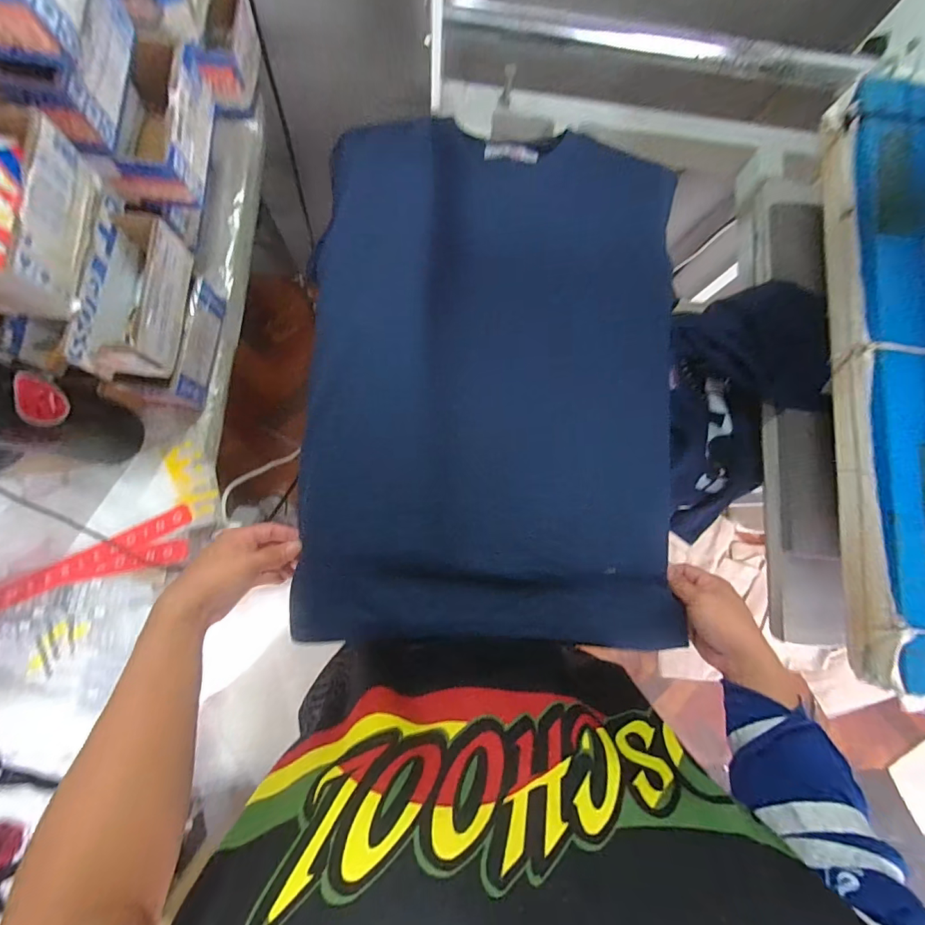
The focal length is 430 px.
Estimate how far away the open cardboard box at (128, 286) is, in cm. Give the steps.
Edge pixels: (148, 213), (110, 380)
Physical size: about 18.7 cm
Size in pixels = sqrt((148 - 110)^2 + (380 - 213)^2) = 171 px
Distance = focal length * physical size / size in pixels = 430 * 18.7 / 171 = 47.0 cm
